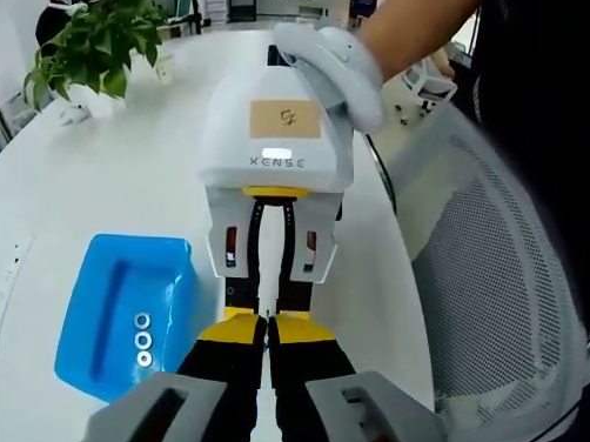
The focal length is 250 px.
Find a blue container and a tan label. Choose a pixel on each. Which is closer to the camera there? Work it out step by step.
Blue container: pixel (133, 275), depth ≈ 25.2 cm
Tan label: pixel (274, 119), depth ≈ 8.7 cm
Comparison: 8.7 < 25.2
Closer: tan label
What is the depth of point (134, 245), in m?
0.23
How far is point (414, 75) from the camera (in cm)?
160.2
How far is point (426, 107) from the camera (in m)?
1.82
